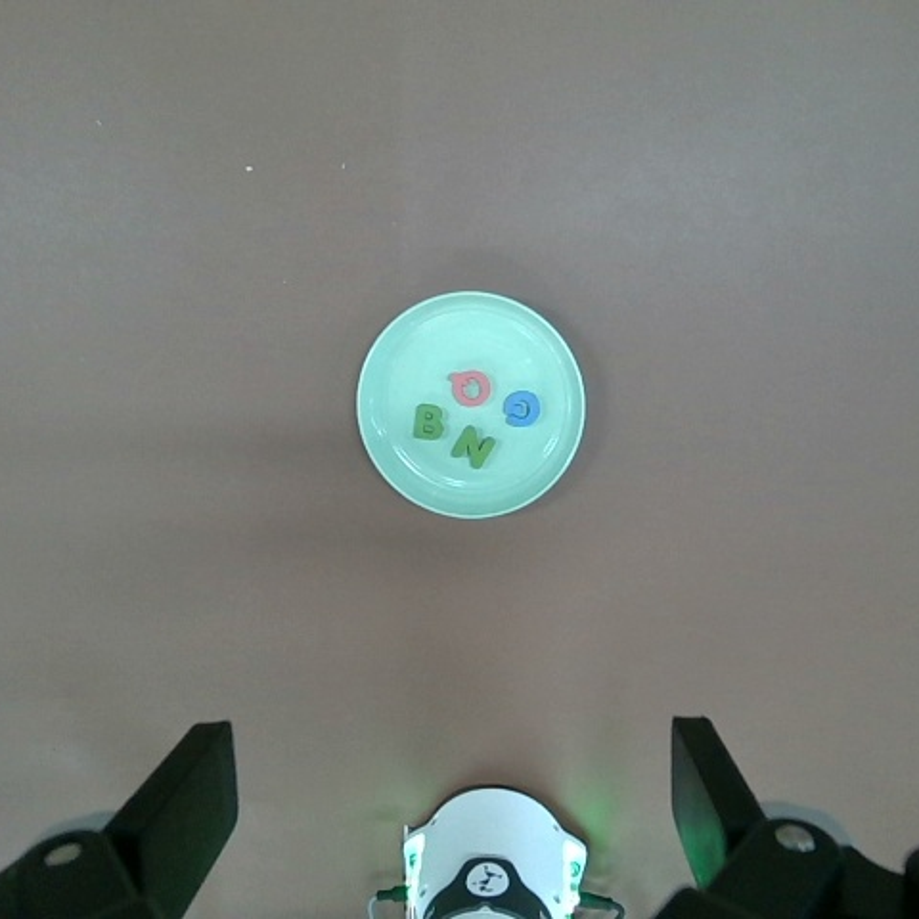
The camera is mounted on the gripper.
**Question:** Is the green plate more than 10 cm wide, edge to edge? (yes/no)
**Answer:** yes

